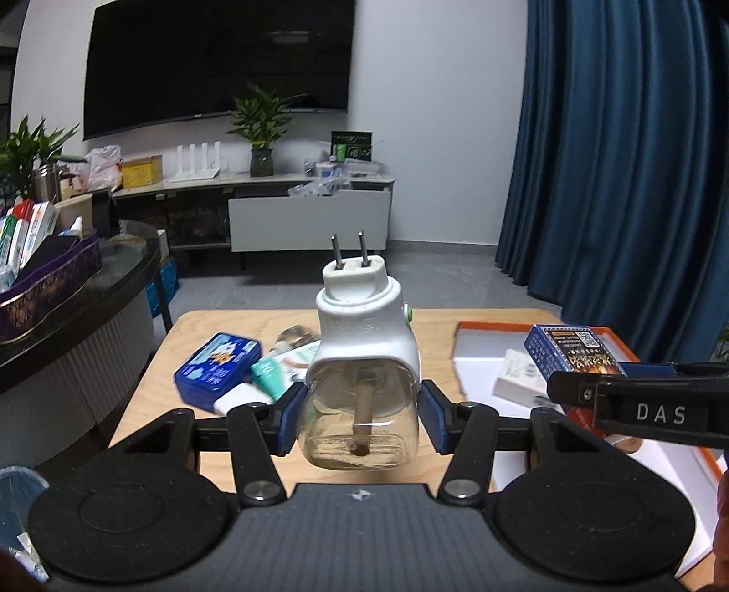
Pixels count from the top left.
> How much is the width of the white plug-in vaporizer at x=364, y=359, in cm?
4.6 cm
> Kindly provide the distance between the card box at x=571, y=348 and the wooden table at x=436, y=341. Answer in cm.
24.1 cm
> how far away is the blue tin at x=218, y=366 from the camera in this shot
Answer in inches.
11.7 in
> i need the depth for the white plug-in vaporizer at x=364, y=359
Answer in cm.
13.9 cm
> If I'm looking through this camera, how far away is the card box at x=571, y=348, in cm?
17.9 cm
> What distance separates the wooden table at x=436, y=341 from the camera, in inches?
16.4 in
